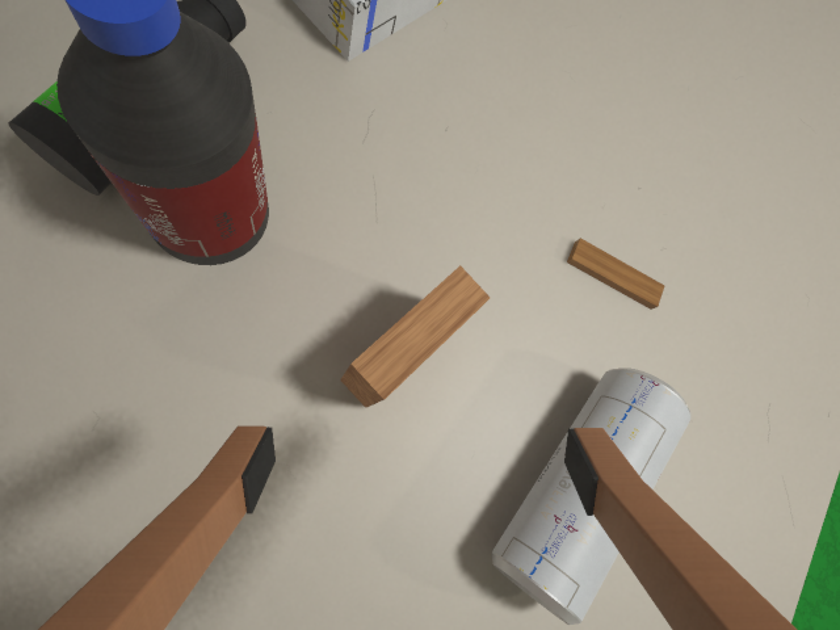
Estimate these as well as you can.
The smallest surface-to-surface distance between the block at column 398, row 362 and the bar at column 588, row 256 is 10 cm.
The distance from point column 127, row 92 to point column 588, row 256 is 27 cm.
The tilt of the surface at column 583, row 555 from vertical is 89°.
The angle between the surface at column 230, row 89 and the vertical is 34°.
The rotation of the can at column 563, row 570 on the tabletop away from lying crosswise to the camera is 52°.
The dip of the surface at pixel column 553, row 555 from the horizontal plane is 27°.
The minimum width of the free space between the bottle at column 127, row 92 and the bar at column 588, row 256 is 20 cm.
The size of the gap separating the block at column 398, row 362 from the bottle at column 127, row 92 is 9 cm.
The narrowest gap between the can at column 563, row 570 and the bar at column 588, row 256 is 6 cm.
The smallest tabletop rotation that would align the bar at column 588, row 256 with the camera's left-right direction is 25°.
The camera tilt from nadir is 19°.
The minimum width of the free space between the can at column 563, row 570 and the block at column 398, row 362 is 9 cm.
